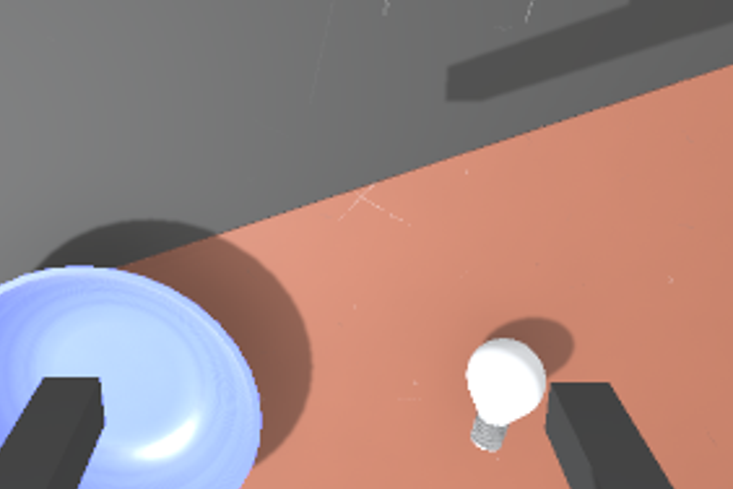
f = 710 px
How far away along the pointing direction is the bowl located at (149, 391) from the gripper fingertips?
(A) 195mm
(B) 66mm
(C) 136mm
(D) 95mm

(C) 136mm

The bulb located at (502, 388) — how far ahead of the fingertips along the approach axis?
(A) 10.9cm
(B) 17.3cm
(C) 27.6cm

(A) 10.9cm

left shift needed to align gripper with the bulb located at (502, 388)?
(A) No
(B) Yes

(A) No

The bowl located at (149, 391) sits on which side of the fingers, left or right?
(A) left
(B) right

(A) left

